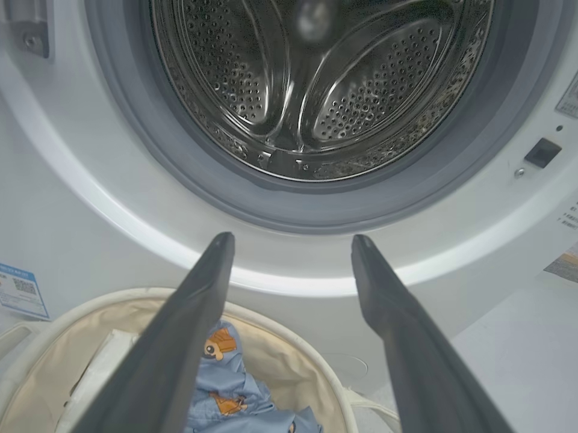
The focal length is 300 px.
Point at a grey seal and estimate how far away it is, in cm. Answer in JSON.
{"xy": [458, 180], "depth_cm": 25.1}
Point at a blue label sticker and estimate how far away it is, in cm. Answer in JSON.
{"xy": [13, 288], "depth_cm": 33.0}
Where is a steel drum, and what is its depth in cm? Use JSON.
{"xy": [314, 90], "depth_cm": 49.4}
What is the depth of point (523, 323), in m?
0.839
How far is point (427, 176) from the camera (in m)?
0.257
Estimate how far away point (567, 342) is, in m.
0.848
